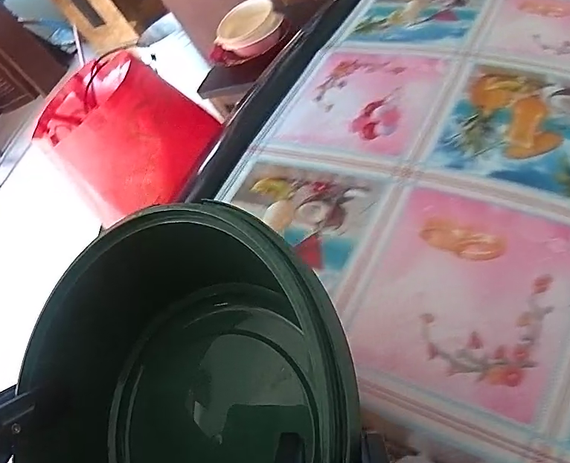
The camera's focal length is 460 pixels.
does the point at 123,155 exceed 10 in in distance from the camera yes
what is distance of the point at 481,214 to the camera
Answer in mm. 272 mm
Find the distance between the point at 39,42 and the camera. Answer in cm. 304.8 cm
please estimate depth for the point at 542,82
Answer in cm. 31.4 cm
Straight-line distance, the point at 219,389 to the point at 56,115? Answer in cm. 70.4 cm
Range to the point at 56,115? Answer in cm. 71.5 cm
